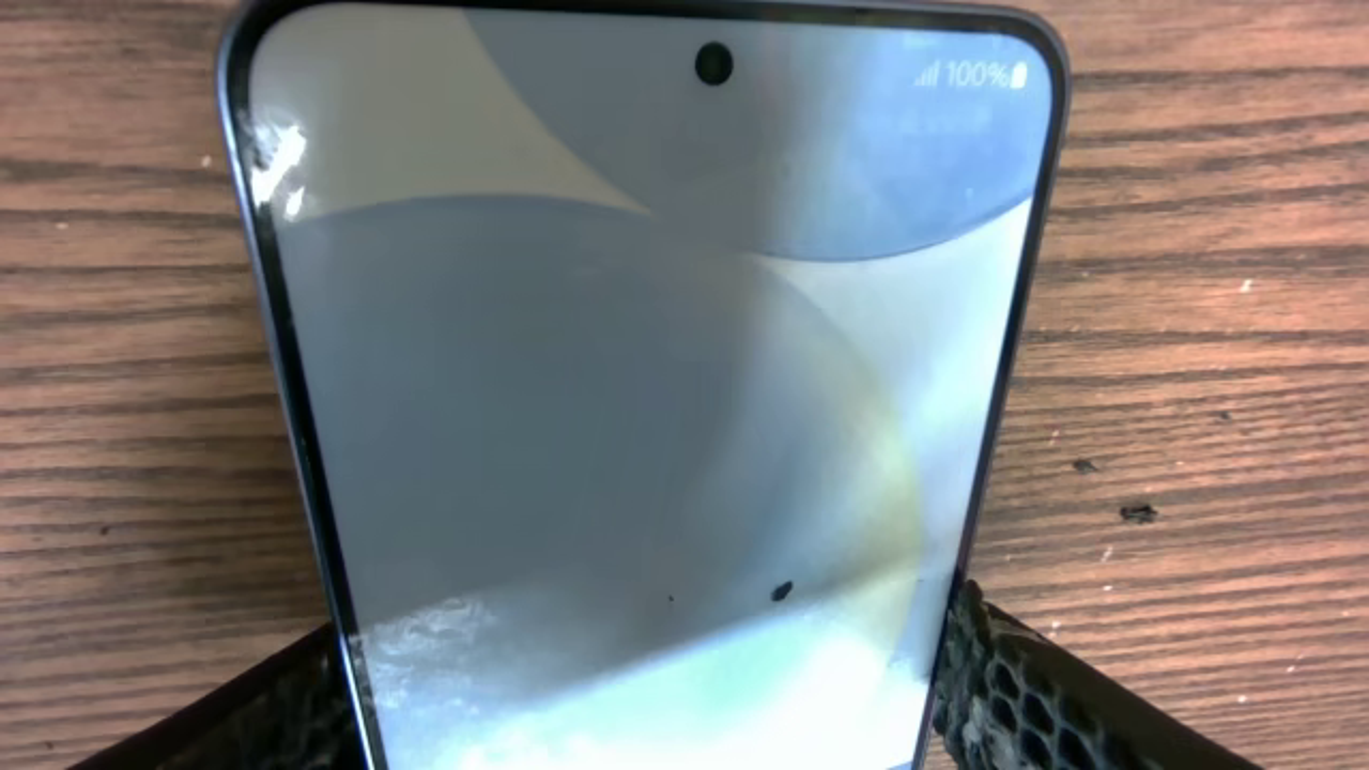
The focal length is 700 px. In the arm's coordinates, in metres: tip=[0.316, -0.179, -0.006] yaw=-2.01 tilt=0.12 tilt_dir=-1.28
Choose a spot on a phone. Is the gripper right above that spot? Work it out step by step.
Phone: pixel (644, 223)
Going straight down, the gripper lands at: (680, 633)
Offset right in the picture ≈ -0.004 m
Offset up in the picture ≈ 0.056 m
Picture right, in the arm's axes = (cos(yaw), sin(yaw)) = (cos(-2.01), sin(-2.01)) = (-0.425, -0.905)
Picture up, in the arm's axes = (-sin(yaw), cos(yaw)) = (0.905, -0.425)
Move = offset right × picture right + offset up × picture up = -0.004 × (-0.425, -0.905) + 0.056 × (0.905, -0.425) = (0.052, -0.020) m
New position = tip + move = (0.316, -0.179) + (0.052, -0.020) = (0.368, -0.199) m
Length of the move = √(0.052² + (-0.020)²) = 0.056 m
Lined up (within 0.02 m)? 0.056 ≥ 0.02, so no
